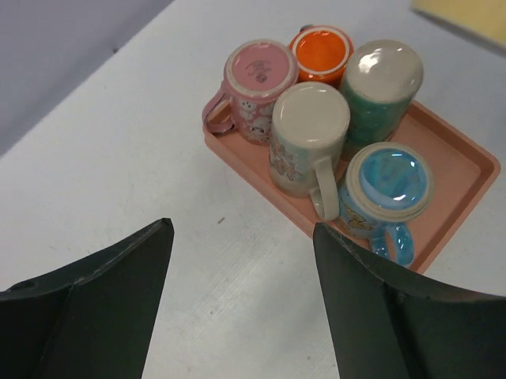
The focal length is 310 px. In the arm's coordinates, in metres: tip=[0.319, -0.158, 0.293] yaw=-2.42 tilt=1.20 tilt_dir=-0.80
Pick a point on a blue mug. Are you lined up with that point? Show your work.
Blue mug: pixel (385, 187)
Where the gripper would land if lowered straight down: (273, 270)
Gap right in the image ≈ 0.117 m
Gap up in the image ≈ 0.071 m
Image right, in the arm's axes = (cos(yaw), sin(yaw)) = (cos(-2.42), sin(-2.42)) = (-0.751, -0.661)
Image up, in the arm's axes = (-sin(yaw), cos(yaw)) = (0.661, -0.751)
Move = gap right × image right + gap up × image up = 0.117 × (-0.751, -0.661) + 0.071 × (0.661, -0.751) = (-0.041, -0.131) m
New position = tip + move = (0.319, -0.158) + (-0.041, -0.131) = (0.278, -0.289) m
Distance to move = √((-0.041)² + (-0.131)²) = 0.137 m
Lined up (within 0.02 m)? 0.137 ≥ 0.02, so no
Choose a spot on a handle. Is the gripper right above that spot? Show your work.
Handle: pixel (324, 195)
Where the gripper would land if lowered straight down: (273, 270)
Gap right in the image ≈ 0.061 m
Gap up in the image ≈ 0.073 m
Image right, in the arm's axes = (cos(yaw), sin(yaw)) = (cos(-2.42), sin(-2.42)) = (-0.751, -0.661)
Image up, in the arm's axes = (-sin(yaw), cos(yaw)) = (0.661, -0.751)
Move = gap right × image right + gap up × image up = 0.061 × (-0.751, -0.661) + 0.073 × (0.661, -0.751) = (0.002, -0.095) m
New position = tip + move = (0.319, -0.158) + (0.002, -0.095) = (0.321, -0.253) m
Distance to move = √(0.002² + (-0.095)²) = 0.095 m
Lined up (within 0.02 m)? 0.095 ≥ 0.02, so no
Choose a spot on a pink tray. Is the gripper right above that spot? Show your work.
Pink tray: pixel (464, 169)
Where the gripper would land if lowered straight down: (273, 270)
Gap right in the image ≈ 0.257 m
Gap up in the image ≈ 0.131 m
Image right, in the arm's axes = (cos(yaw), sin(yaw)) = (cos(-2.42), sin(-2.42)) = (-0.751, -0.661)
Image up, in the arm's axes = (-sin(yaw), cos(yaw)) = (0.661, -0.751)
Move = gap right × image right + gap up × image up = 0.257 × (-0.751, -0.661) + 0.131 × (0.661, -0.751) = (-0.106, -0.268) m
New position = tip + move = (0.319, -0.158) + (-0.106, -0.268) = (0.213, -0.426) m
Distance to move = √((-0.106)² + (-0.268)²) = 0.288 m
Lined up (within 0.02 m)? 0.288 ≥ 0.02, so no
